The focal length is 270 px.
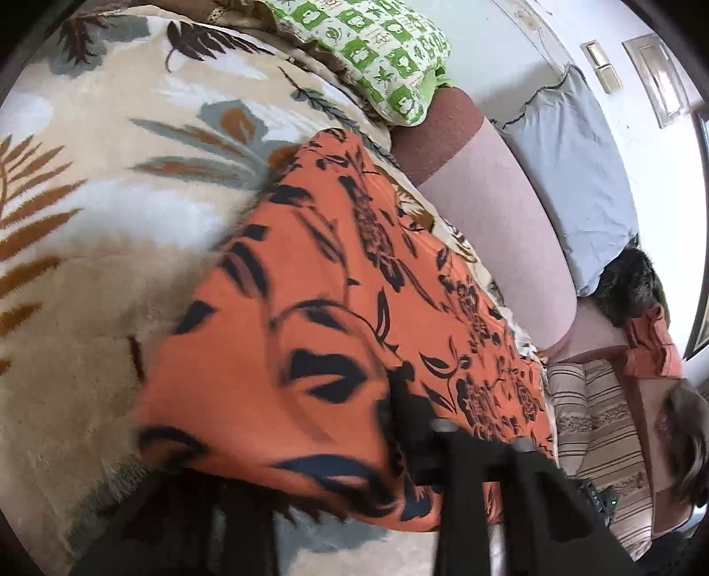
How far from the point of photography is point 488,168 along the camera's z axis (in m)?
0.419

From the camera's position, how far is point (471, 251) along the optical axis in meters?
0.473

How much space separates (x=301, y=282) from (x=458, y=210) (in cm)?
45.5

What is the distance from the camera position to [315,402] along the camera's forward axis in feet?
0.248

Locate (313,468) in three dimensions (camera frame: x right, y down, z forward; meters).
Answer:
(-0.011, 0.044, 0.063)

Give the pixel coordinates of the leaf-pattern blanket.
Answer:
[89, 213]

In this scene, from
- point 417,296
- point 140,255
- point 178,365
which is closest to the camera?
point 178,365

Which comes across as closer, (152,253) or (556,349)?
(152,253)

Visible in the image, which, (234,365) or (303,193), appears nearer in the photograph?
(234,365)

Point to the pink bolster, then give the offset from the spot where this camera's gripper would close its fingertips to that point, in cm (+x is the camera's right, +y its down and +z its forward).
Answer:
(496,231), offset (28.9, -18.2, 34.8)

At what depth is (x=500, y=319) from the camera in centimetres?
33.4

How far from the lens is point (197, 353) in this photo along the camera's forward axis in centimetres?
6.3

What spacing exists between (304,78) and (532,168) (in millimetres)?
544

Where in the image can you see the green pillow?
(381, 58)

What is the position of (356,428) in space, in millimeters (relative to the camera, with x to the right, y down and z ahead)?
(1, 39, 79)

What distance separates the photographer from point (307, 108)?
0.240 metres

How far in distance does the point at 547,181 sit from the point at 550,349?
506 mm

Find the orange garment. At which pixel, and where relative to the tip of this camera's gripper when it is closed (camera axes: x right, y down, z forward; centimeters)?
[337,310], offset (-0.6, -3.2, -2.5)

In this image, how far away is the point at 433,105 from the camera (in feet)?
1.270

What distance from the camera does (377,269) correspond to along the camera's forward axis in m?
0.154

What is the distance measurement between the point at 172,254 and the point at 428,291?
7.05 inches
